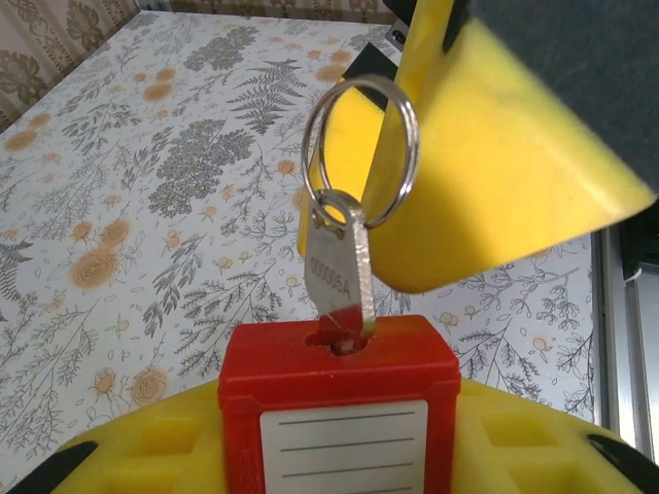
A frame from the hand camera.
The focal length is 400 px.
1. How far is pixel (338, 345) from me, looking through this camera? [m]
0.067 m
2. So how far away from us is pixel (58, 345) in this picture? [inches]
13.3 in
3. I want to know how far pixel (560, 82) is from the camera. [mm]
48 mm
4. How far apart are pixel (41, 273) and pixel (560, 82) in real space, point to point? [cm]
45.9 cm
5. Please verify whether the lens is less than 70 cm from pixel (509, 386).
yes
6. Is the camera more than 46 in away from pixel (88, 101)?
no
